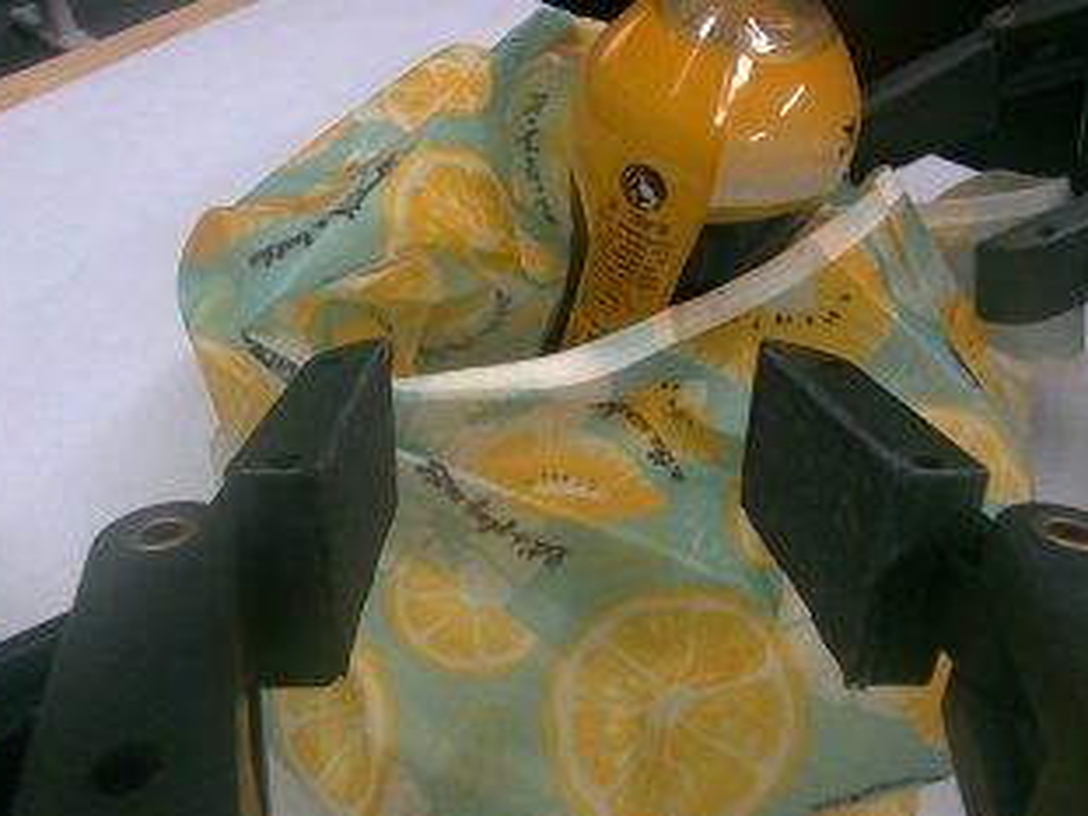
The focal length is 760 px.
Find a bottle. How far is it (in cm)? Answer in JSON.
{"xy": [711, 120], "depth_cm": 14.2}
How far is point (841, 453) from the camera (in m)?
0.087
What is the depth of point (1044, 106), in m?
0.209
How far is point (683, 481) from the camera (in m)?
0.157
